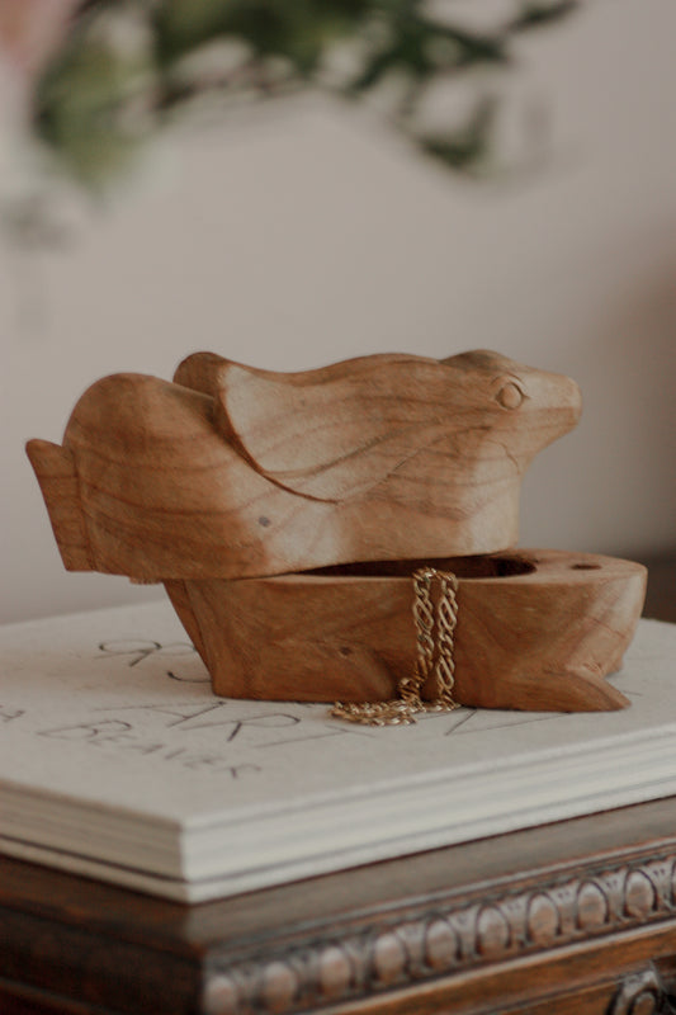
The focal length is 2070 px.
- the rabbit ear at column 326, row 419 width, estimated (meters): 0.04
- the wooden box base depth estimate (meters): 0.57
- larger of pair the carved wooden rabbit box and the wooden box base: carved wooden rabbit box
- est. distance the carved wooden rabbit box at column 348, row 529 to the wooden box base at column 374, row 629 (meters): 0.03
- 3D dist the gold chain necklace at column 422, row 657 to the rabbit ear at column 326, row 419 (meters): 0.07
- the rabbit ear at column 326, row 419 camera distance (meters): 0.58
